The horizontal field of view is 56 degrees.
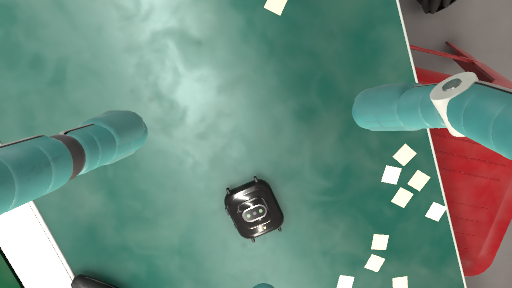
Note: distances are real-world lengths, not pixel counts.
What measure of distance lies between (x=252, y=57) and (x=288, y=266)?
17.4 centimetres

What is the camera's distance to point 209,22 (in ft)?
1.086

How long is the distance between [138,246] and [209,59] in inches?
6.30

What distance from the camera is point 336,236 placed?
390 mm

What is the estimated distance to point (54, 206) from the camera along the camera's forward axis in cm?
37.0

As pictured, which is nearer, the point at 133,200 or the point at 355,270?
the point at 133,200

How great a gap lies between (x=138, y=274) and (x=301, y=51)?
8.66 inches

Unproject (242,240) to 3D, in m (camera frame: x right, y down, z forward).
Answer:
(-0.011, 0.077, 0.387)

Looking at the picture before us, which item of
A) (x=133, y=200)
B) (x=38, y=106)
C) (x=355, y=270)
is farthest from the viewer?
(x=355, y=270)

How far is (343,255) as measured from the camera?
396 millimetres

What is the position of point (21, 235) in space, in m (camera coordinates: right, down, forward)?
(-0.182, 0.071, 0.375)

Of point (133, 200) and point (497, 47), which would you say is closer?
point (133, 200)

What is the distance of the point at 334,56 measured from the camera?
1.123ft

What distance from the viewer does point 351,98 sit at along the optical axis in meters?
0.353

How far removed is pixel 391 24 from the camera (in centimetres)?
33.7

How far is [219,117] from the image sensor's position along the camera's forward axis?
13.90 inches

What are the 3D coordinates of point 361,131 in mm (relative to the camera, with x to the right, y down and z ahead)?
(79, -9, 361)

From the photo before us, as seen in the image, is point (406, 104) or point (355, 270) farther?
point (355, 270)

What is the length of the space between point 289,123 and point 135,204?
0.439ft

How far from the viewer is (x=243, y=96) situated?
1.144 ft

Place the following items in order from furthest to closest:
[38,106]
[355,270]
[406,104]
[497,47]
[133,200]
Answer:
[497,47]
[355,270]
[133,200]
[38,106]
[406,104]

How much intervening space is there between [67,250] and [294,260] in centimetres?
18.2

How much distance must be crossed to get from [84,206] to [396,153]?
24.2cm
